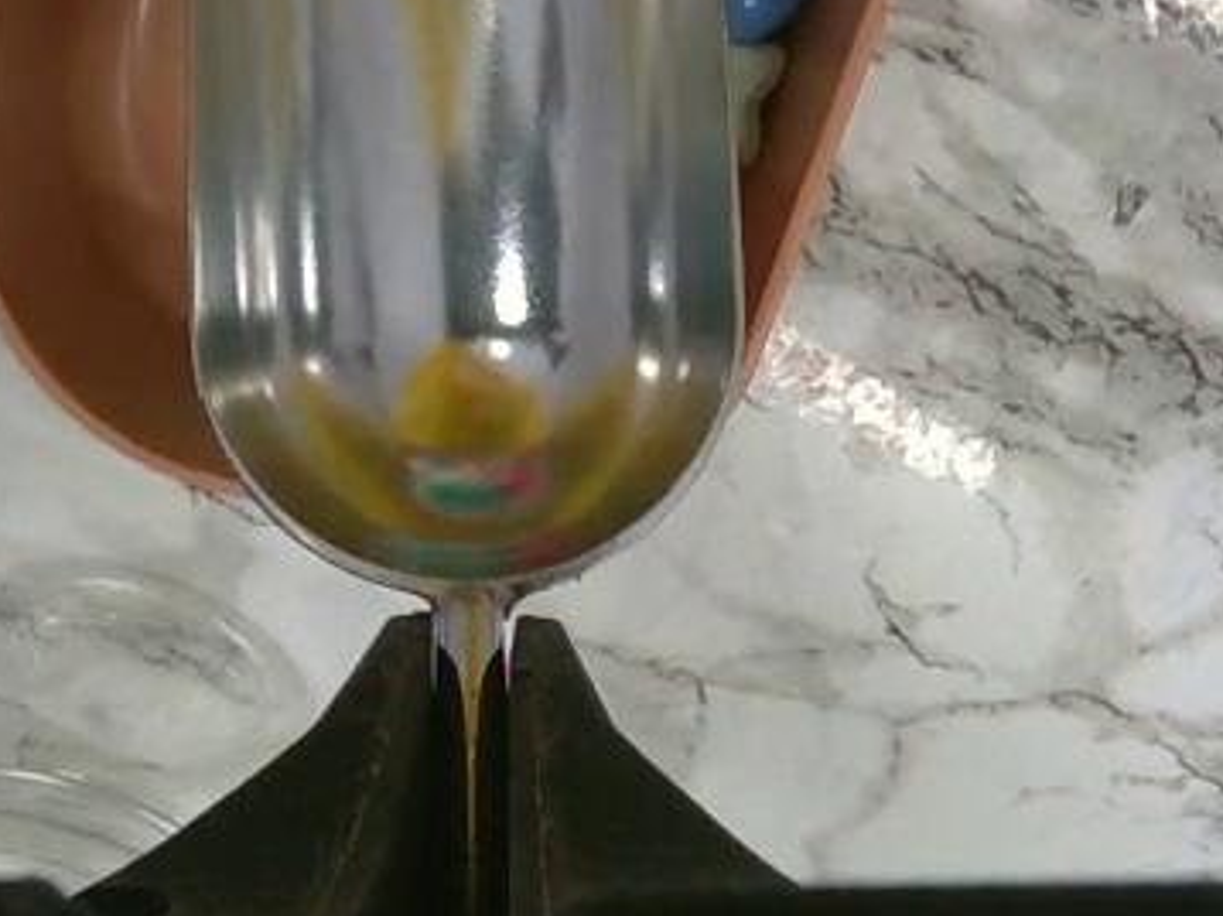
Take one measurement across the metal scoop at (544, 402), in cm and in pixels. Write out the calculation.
Actual size ≈ 5.3 cm
Edges: (211, 406), (727, 401)
Apparent size = √((727 − 211)² + (406 − 401)²) = 516 px
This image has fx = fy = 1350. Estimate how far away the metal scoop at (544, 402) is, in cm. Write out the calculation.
Distance = focal length × actual size / apparent size = 1350 × 5.3 / 516 = 13.9 cm
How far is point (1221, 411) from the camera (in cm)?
22.6
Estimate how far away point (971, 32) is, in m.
0.194
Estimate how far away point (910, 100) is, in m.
0.199
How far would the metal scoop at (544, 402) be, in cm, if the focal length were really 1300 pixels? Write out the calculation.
Distance = focal length × actual size / apparent size = 1300 × 5.3 / 516 = 13.4 cm
